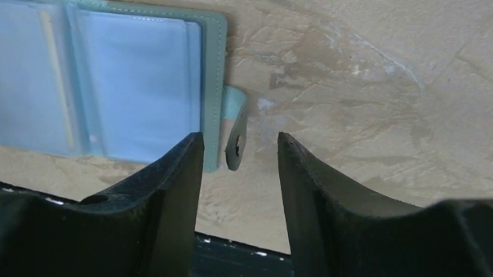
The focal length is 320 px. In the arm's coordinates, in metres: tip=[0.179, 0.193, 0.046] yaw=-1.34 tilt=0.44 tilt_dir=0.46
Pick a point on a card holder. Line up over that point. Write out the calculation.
Card holder: at (81, 76)
Spot straight below the gripper: (239, 140)
Gap right in the image ≈ -0.090 m
Gap up in the image ≈ 0.018 m
Image right, in the arm's axes = (cos(yaw), sin(yaw)) = (cos(-1.34), sin(-1.34)) = (0.229, -0.973)
Image up, in the arm's axes = (-sin(yaw), cos(yaw)) = (0.973, 0.229)
Move = gap right · image right + gap up · image up = -0.090 · (0.229, -0.973) + 0.018 · (0.973, 0.229) = (-0.003, 0.092) m
Goal = tip + move = (0.179, 0.193) + (-0.003, 0.092) = (0.176, 0.285) m
Distance to move = √((-0.003)² + 0.092²) = 0.092 m
Lined up before moving (within 0.02 m)? 0.092 ≥ 0.02, so no
